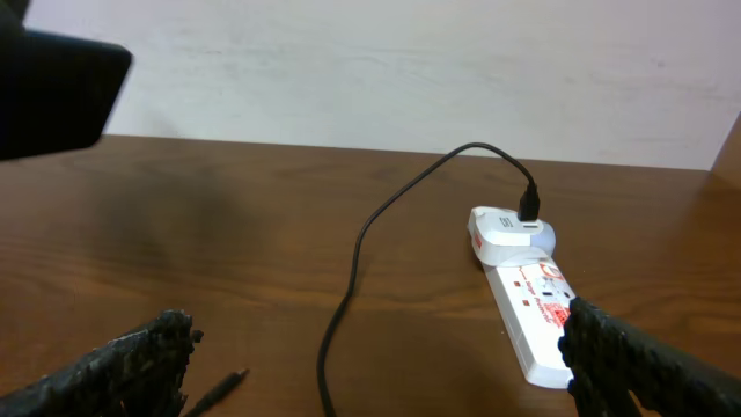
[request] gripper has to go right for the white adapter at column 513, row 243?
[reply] Yes.
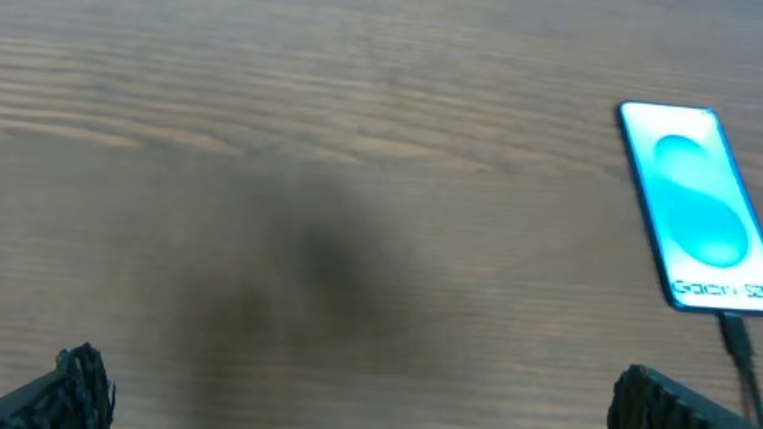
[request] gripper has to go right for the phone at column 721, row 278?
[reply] Yes.
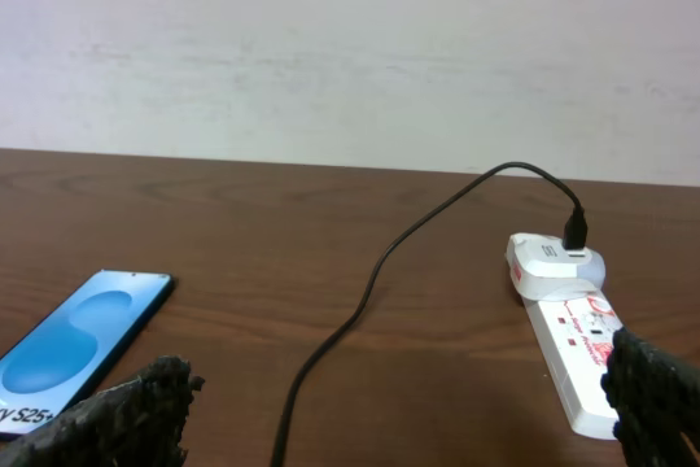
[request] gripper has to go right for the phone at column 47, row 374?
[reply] No.
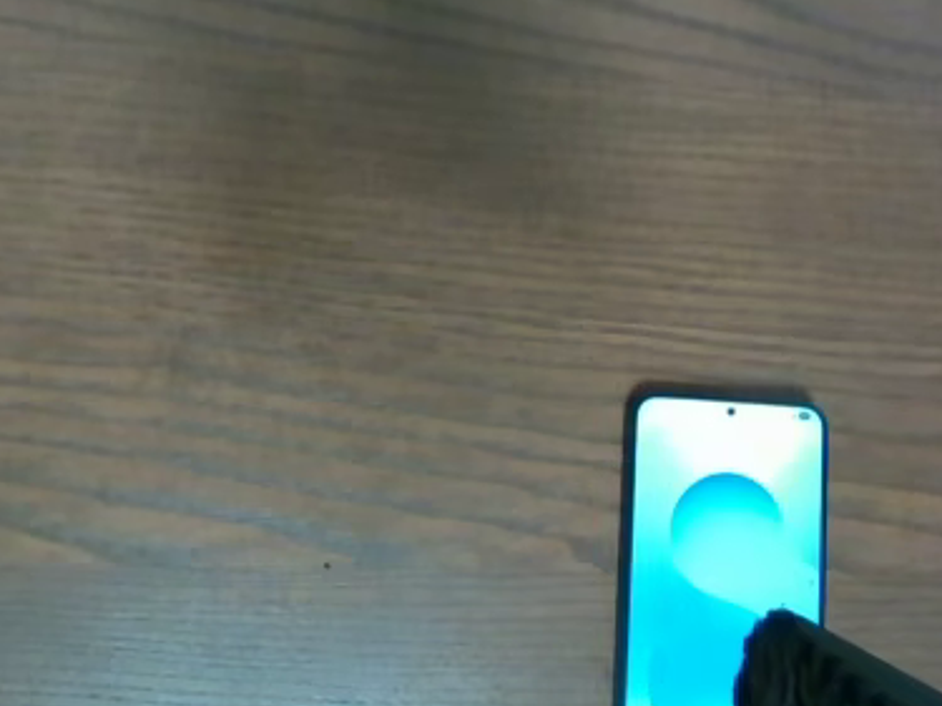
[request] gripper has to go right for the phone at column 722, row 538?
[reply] Yes.
